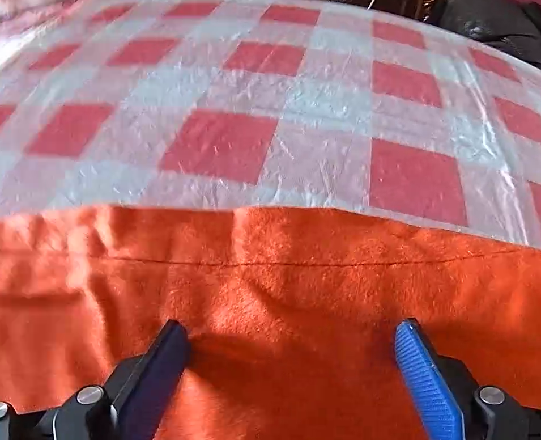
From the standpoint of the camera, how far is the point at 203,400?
10.3 centimetres

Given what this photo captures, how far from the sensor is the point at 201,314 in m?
0.118

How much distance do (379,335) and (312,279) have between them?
0.102ft

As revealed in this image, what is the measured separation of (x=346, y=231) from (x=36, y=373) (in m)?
0.137

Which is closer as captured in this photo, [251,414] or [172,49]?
[251,414]

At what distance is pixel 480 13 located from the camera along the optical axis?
19.14 inches

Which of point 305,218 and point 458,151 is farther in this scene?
point 458,151

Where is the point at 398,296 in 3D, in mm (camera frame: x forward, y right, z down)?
(119, 46, 28)

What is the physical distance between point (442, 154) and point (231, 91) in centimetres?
14.5

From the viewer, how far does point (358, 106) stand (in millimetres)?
221

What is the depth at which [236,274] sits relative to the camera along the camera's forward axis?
0.406 feet

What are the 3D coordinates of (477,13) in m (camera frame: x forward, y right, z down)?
(0.486, 0.376, -0.396)

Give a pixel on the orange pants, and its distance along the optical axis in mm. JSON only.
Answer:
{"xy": [292, 291], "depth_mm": 119}

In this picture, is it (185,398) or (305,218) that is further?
(305,218)

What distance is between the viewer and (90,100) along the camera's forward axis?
0.230m

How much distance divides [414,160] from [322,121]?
2.40 inches

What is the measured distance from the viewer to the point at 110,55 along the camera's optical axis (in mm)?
275

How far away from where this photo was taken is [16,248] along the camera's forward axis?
0.137 metres
